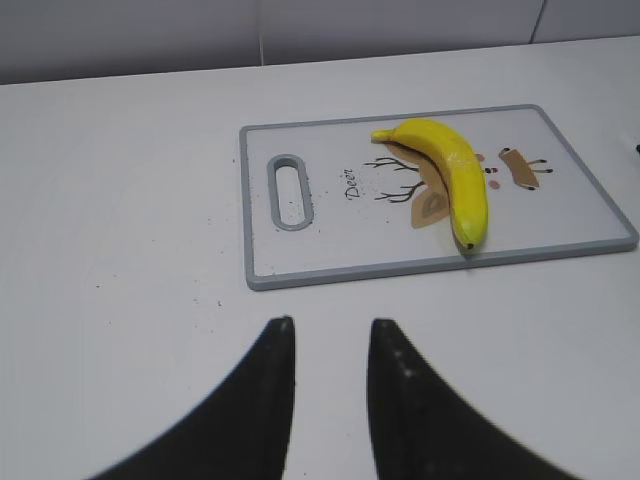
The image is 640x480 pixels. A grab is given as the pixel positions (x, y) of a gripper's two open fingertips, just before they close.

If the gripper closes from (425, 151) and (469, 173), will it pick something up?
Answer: No

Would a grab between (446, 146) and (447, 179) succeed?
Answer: No

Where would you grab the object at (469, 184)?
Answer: [[419, 185], [492, 169]]

